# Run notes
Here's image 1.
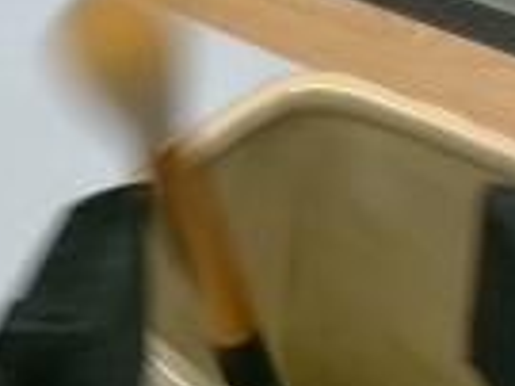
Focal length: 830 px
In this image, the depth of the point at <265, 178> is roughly 6.9 in.
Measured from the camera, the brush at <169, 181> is 4.5 in away.
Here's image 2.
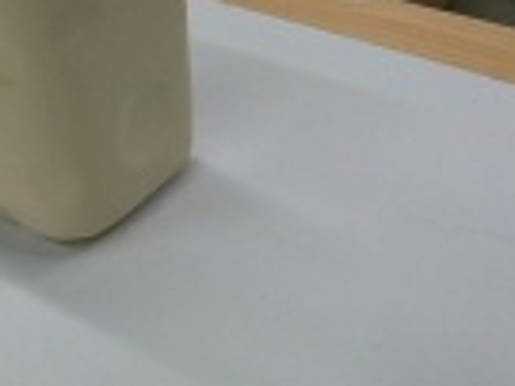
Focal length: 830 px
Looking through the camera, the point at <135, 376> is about 10.0 in away.
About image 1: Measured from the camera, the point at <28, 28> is 16.3 in away.
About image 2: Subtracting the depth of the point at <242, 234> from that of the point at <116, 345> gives -1.7 in.
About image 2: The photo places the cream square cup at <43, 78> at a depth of 9.8 in.
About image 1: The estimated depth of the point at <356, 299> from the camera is 7.9 in.
